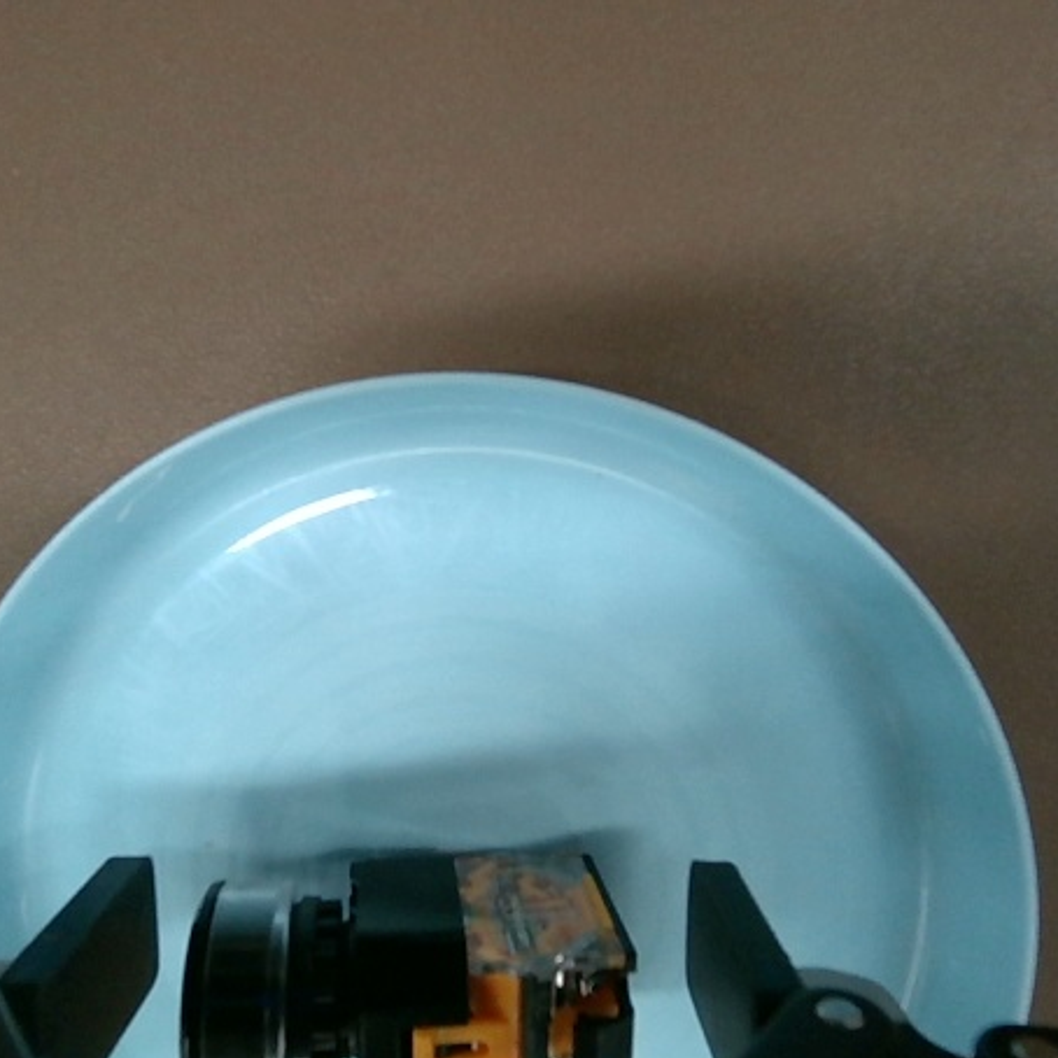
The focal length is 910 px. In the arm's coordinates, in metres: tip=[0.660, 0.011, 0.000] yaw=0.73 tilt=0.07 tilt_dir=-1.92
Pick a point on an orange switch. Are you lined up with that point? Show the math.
Orange switch: at (425, 979)
Going straight down, the gripper lands at: (421, 910)
Gap right in the picture ≈ 0.005 m
Gap up in the picture ≈ 0.005 m (measured parallel to the ground, though from here the point appears below the landing spot)
Picture right, in the arm's axes = (cos(yaw), sin(yaw)) = (cos(0.73), sin(0.73)) = (0.745, 0.667)
Picture up, in the arm's axes = (-sin(yaw), cos(yaw)) = (-0.667, 0.745)
Move = gap right * picture right + gap up * picture up = 0.005 * (0.745, 0.667) + 0.005 * (-0.667, 0.745) = (0.000, 0.007) m
Goal = tip + move = (0.660, 0.011) + (0.000, 0.007) = (0.660, 0.018) m
Length of the move = sqrt(0.000^2 + 0.007^2) = 0.007 m
Lined up (within 0.02 m)? 0.007 < 0.02, so yes
